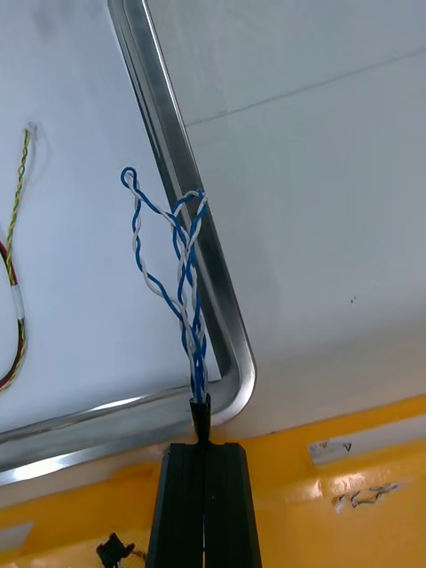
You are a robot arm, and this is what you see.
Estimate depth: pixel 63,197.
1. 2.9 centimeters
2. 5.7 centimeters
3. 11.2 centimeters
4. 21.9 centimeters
4.
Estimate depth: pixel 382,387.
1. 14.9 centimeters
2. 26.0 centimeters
2.
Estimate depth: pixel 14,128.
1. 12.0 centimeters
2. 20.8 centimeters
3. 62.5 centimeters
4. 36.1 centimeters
2.
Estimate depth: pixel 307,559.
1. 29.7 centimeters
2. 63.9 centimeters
1.
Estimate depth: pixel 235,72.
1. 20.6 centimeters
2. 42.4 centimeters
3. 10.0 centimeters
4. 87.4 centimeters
1.
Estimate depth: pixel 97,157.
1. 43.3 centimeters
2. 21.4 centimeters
2.
